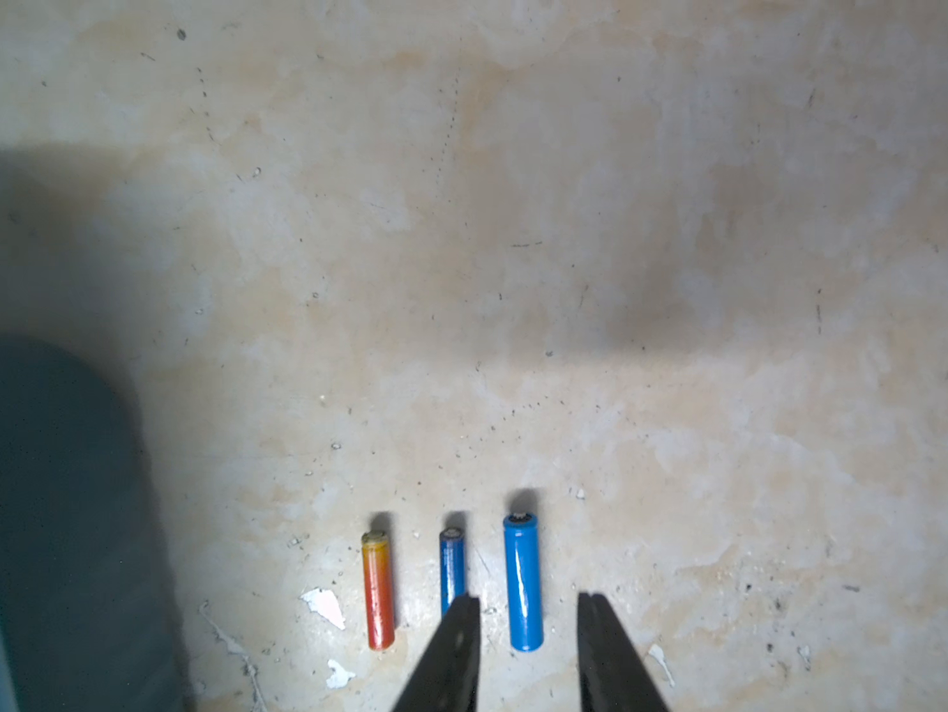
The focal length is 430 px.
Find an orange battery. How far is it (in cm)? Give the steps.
Pixel: (378, 592)
Edge pixels: (374, 531), (383, 649)
Span in the image = √((383 − 374)² + (649 − 531)²) = 118 px
Real span ≈ 4.5 cm
Distance from the camera = focal length × real span / span in the image = 430 × 4.5 / 118 = 16.4 cm
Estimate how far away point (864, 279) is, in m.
0.178
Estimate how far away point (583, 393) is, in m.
0.176
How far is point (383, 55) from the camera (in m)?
0.162
